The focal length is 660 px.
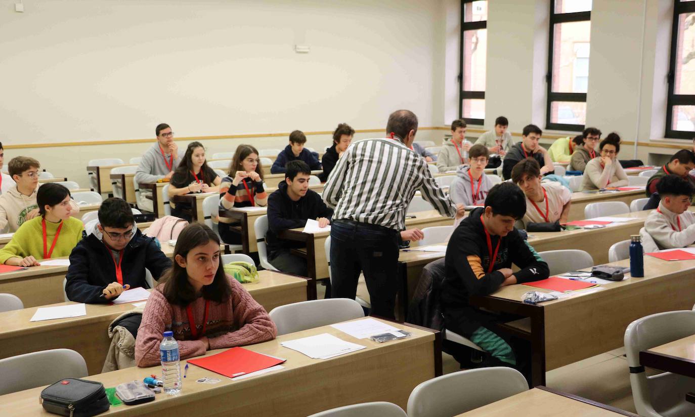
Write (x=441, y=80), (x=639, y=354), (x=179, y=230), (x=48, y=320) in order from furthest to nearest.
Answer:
(x=441, y=80) > (x=179, y=230) > (x=48, y=320) > (x=639, y=354)

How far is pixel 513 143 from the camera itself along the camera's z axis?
33.0 feet

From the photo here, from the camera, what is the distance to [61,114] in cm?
969

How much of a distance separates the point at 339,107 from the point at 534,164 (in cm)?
780

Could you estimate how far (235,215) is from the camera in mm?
5668

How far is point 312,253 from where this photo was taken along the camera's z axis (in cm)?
475

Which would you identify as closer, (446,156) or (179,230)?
(179,230)

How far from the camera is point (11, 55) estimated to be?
9.19 metres

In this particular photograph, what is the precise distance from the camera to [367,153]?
3.74 m

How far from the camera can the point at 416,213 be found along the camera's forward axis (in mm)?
5703

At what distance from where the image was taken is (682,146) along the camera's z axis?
892 centimetres

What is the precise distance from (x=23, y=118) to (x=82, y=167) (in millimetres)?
1072

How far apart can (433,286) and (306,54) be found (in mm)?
8796

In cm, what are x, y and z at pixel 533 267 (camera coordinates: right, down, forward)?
(98, 31, 346)

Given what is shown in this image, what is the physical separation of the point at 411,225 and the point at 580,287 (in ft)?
6.72

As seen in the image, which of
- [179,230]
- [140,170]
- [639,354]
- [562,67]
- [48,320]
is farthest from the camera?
[562,67]

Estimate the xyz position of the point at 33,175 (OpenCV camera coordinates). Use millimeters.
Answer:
(-2402, -253, 5008)

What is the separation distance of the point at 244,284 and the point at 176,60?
775 centimetres

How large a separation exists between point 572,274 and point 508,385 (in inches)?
63.4

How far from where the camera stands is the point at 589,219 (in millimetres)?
5414

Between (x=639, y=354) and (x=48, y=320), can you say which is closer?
(x=639, y=354)

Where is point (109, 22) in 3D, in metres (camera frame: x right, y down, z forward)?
(-3.59, -2.80, 9.88)

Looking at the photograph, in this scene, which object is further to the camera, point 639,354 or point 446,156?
point 446,156
